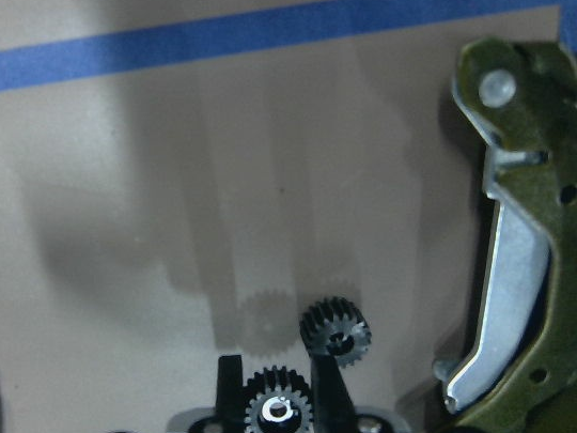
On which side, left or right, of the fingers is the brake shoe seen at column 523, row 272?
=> right
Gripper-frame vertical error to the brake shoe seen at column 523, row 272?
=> up by 0.038 metres
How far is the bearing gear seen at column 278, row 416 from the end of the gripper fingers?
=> about 0.011 metres
